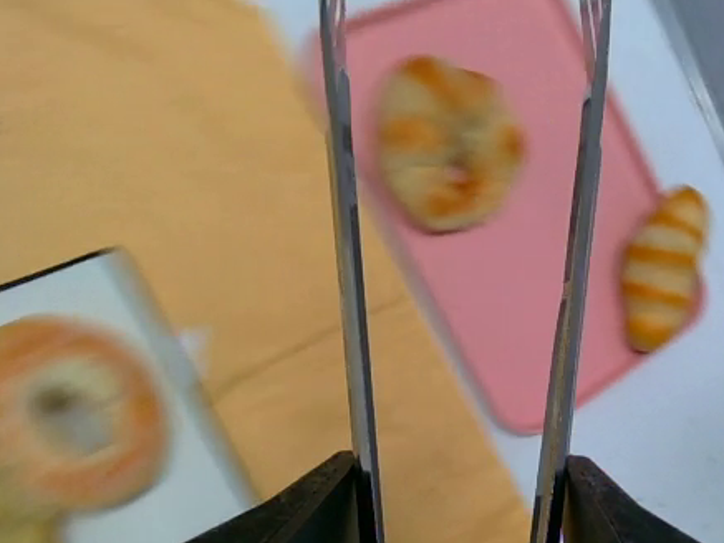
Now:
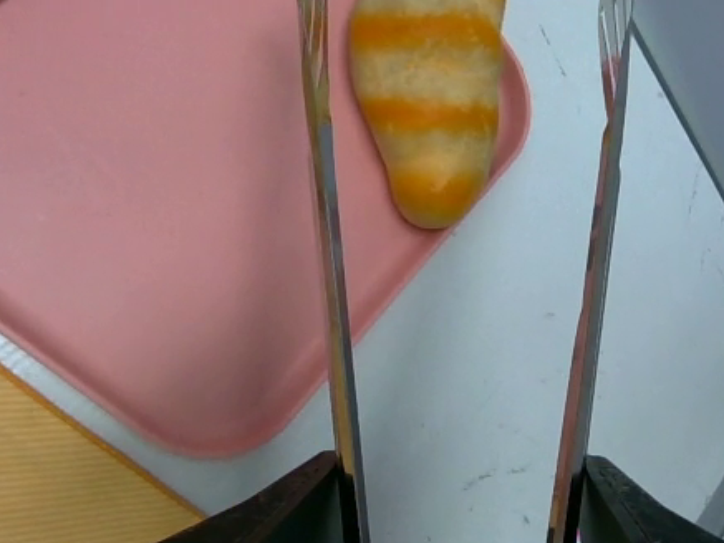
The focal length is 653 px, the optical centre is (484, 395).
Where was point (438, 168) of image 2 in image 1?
[654, 320]
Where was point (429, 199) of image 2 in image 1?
[646, 335]
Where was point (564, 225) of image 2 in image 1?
[711, 370]
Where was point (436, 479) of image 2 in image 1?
hidden
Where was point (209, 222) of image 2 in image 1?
[540, 321]
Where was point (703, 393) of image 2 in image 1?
out of view
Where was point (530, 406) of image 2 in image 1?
[671, 467]
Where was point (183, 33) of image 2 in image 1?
[551, 238]
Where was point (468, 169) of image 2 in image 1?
[669, 324]
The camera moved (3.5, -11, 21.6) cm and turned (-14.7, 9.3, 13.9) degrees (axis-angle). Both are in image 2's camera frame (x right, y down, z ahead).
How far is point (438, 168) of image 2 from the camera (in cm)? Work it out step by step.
Same point in image 1: (654, 320)
Lens distortion: small
Corrected for the turn = (654, 320) rotated by (14.7, -9.3, -13.9) degrees = (508, 118)
Parallax in x = 508 - 438 = 70 px
Pixels from centre = 508 - 484 = 24 px
Depth = (focal length * move right - pixels from centre * move ahead) / parallax = (653 * 3.5 - 24 * 21.6) / 70 = (2285.5 - 518.4) / 70 = 1767.1 / 70 = 25.2 cm
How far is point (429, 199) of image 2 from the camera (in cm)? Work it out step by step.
Same point in image 1: (646, 335)
Lens distortion: small
Corrected for the turn = (646, 335) rotated by (14.7, -9.3, -13.9) degrees = (504, 136)
Parallax in x = 504 - 429 = 75 px
Pixels from centre = 504 - 484 = 20 px
Depth = (focal length * move right - pixels from centre * move ahead) / parallax = (653 * 3.5 - 20 * 21.6) / 75 = (2285.5 - 432) / 75 = 1853.5 / 75 = 24.7 cm
